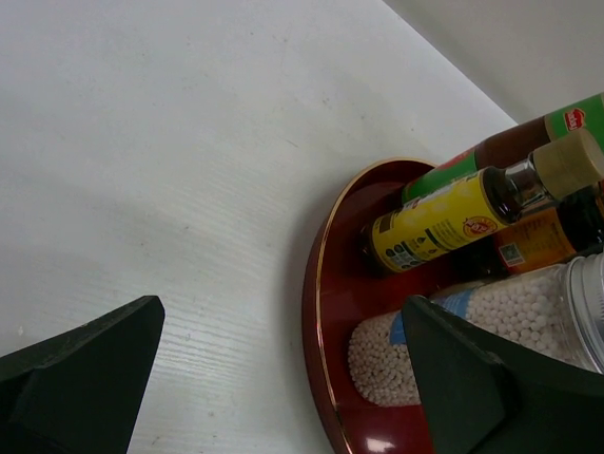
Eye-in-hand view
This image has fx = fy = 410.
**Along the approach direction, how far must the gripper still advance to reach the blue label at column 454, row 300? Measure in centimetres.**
3.8

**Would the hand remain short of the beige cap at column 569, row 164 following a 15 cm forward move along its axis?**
No.

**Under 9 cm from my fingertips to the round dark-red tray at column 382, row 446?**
No.

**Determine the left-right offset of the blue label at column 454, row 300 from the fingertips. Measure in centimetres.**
right 8.9

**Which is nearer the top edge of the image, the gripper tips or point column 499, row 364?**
The gripper tips.

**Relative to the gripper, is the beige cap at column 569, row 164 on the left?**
No.

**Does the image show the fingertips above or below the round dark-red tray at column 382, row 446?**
Above.

